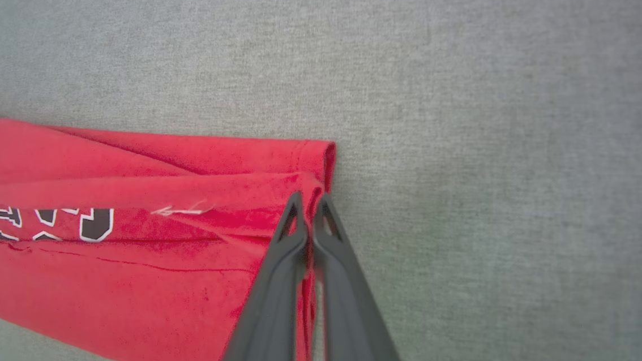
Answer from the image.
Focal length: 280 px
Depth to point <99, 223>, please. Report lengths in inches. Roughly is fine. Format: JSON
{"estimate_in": 7}
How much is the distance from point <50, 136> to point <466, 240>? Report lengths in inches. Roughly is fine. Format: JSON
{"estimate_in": 11}
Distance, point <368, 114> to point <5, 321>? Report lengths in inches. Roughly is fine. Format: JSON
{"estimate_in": 13}
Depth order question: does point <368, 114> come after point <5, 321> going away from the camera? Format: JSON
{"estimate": false}
